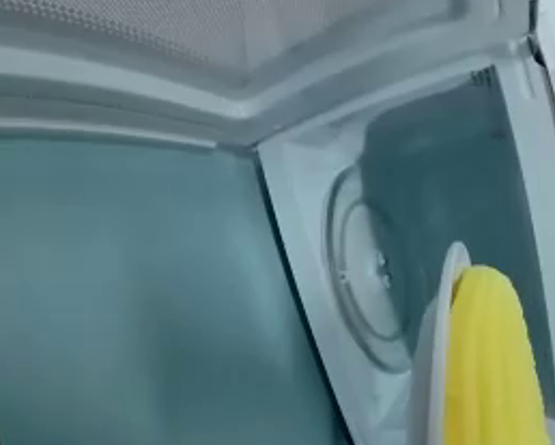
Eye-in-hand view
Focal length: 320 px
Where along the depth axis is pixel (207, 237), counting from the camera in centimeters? about 26.6cm
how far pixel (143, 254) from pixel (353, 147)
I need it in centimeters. about 23.4cm
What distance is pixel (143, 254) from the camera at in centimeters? about 22.4cm
